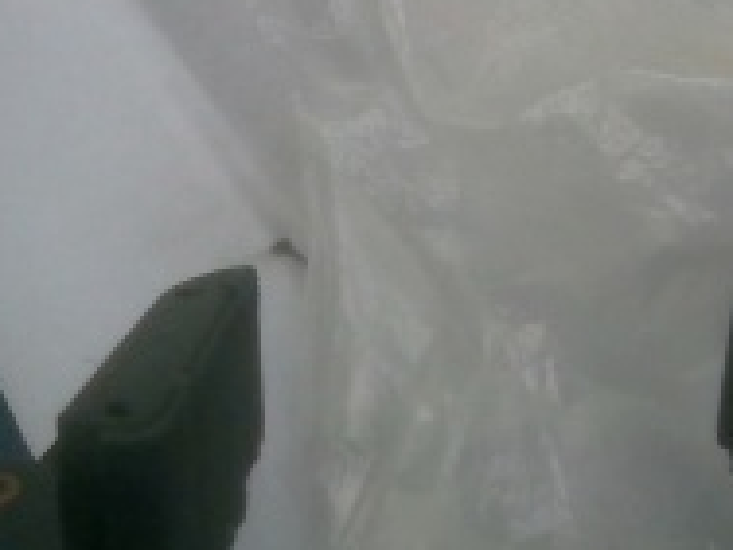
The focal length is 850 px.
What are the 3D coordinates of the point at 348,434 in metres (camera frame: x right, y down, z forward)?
(-0.002, 0.018, 0.097)

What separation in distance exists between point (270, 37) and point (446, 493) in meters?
0.083

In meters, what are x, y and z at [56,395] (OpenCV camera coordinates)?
(-0.042, 0.017, 0.118)

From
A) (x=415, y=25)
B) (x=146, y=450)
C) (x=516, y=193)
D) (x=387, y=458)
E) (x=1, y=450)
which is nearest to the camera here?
(x=146, y=450)

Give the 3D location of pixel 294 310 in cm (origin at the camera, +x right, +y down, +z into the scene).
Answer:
(-0.9, 0.5, 11.2)

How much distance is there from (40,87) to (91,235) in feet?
0.105

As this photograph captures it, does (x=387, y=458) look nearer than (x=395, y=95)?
Yes

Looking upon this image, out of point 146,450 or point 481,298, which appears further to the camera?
point 481,298

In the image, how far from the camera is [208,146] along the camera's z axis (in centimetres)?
13.1

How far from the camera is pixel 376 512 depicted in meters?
0.093

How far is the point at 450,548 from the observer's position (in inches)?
3.56

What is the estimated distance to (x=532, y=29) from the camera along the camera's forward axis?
0.139m

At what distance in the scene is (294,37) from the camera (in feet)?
0.462

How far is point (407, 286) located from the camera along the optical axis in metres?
0.110

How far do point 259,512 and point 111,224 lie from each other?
6.1cm

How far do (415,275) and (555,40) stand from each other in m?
0.052

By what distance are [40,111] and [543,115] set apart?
8.5 cm

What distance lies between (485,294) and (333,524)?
3.6 centimetres

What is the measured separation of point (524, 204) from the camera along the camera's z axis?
11.8 centimetres

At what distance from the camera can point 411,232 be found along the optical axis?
11.6cm

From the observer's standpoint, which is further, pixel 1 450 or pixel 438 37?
pixel 1 450

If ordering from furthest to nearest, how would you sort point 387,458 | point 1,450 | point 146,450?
point 1,450 → point 387,458 → point 146,450

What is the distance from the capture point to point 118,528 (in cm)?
6.9
